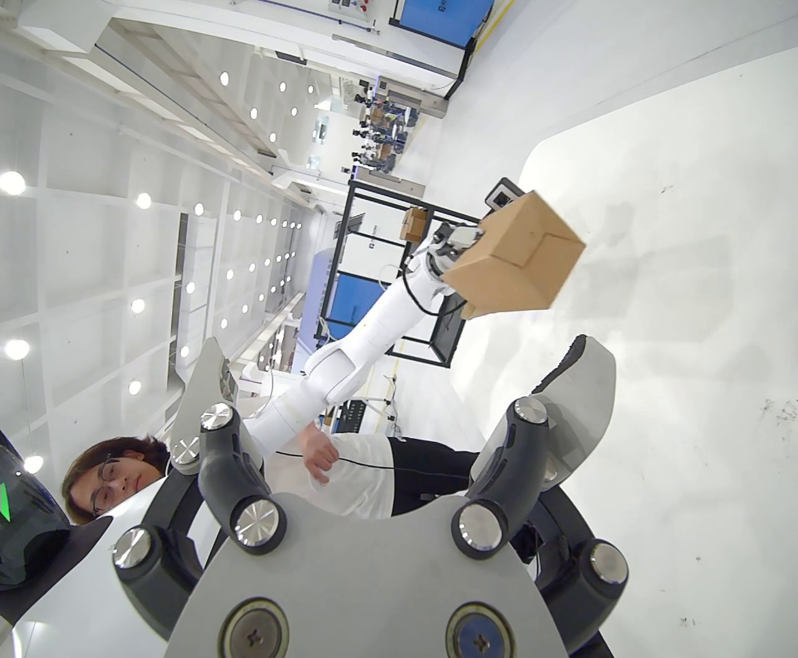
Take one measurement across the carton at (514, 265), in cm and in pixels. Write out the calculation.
True size ~ 14.4 cm
Edge pixels: (478, 316), (554, 210)
Size in pixels = sqrt((554 - 478)**2 + (316 - 210)**2) = 130 px
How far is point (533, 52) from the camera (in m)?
2.223
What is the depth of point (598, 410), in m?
0.083
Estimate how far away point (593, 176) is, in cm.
45.8
